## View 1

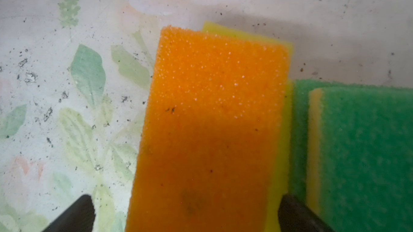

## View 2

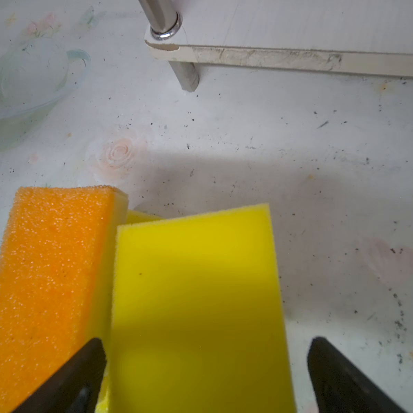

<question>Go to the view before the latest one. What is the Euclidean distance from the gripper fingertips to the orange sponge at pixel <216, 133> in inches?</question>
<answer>1.3</answer>
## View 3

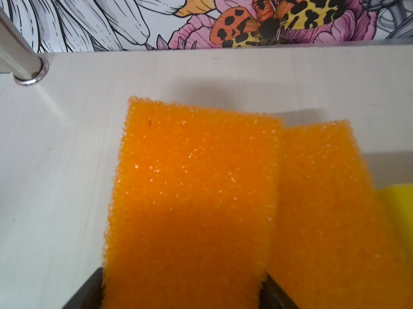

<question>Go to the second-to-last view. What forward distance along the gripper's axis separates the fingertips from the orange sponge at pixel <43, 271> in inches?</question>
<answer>1.6</answer>
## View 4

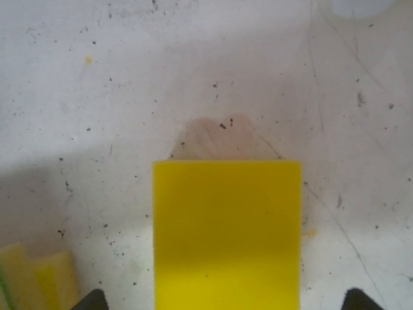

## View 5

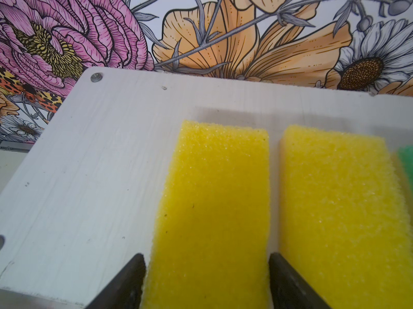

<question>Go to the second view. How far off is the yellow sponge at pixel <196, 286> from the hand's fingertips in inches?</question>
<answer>1.0</answer>
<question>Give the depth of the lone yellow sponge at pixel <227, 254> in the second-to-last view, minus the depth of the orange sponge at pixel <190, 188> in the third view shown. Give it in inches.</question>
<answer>1.1</answer>
